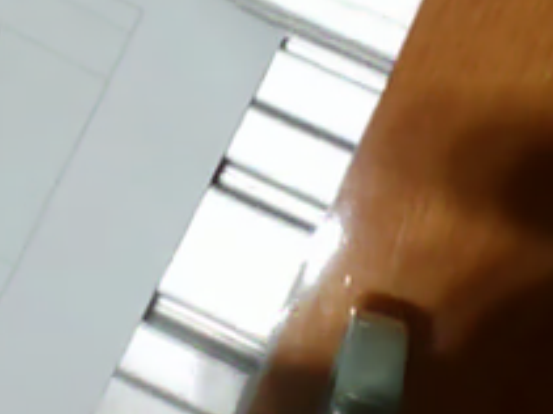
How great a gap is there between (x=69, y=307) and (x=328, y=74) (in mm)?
104

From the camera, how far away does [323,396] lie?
1.144ft

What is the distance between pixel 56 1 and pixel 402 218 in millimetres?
122

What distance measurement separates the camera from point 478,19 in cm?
34.8

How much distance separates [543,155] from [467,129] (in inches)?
0.88

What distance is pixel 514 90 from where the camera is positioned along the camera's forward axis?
347mm

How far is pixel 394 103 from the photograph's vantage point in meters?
0.35

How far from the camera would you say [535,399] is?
0.34m

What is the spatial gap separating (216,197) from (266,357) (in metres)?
0.05

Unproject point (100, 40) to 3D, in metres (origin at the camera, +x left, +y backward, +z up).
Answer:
(0.053, -0.354, 0.050)

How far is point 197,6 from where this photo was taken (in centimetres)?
35.3

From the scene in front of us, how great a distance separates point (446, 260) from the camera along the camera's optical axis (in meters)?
0.35

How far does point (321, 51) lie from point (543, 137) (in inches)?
2.68

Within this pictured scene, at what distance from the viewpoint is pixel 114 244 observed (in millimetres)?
353

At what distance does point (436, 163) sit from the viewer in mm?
348

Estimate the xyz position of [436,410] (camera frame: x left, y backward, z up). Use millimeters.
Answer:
(-46, -347, -59)

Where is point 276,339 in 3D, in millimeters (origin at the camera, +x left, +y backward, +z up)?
(0, -350, -39)
